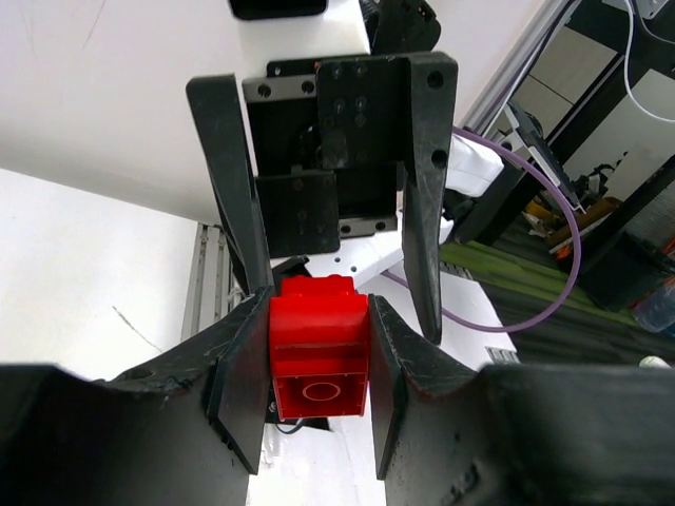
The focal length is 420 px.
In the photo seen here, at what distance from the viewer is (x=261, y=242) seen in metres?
0.175

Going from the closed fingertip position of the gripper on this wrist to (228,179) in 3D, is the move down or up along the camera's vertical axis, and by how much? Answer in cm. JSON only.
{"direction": "up", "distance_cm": 4.9}

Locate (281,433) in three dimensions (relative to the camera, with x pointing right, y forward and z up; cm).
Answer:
(-6.5, 47.6, -20.4)

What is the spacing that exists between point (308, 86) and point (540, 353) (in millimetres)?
2603

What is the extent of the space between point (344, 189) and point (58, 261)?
45.8 centimetres

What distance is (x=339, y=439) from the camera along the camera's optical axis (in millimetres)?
511

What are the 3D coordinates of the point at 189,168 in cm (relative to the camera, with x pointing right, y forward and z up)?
(-24.5, 68.2, 14.7)

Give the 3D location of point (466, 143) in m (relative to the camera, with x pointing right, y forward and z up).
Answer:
(0.133, 0.425, 0.116)

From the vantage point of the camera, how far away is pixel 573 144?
9.157 feet

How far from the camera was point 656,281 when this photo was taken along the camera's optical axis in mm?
3076

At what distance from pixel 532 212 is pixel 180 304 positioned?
4.177 metres

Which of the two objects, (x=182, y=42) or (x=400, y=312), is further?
(x=400, y=312)

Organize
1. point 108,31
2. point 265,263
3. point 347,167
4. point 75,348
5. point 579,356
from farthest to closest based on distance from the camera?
point 579,356 > point 108,31 > point 75,348 > point 347,167 > point 265,263

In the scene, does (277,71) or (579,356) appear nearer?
(277,71)

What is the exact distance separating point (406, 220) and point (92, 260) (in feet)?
1.617

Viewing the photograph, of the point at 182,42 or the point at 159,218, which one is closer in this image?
the point at 182,42

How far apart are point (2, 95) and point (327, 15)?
1.988 ft

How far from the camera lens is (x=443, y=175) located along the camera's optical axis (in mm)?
179

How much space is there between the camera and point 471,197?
0.502 meters

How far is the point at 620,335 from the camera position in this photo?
10.471 feet

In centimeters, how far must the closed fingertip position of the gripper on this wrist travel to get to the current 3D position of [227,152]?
7.6

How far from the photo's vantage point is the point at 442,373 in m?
0.077

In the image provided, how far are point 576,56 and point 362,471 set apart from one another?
3224 mm

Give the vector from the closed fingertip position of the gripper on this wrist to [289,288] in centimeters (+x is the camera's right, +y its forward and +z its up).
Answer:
(-1.2, 0.3, 0.5)

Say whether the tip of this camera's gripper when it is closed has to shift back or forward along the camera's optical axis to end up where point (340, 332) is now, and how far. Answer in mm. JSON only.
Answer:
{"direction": "back", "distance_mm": 20}

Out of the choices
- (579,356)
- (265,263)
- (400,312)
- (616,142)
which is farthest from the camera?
(616,142)

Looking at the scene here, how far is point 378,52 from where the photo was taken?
24.4 cm
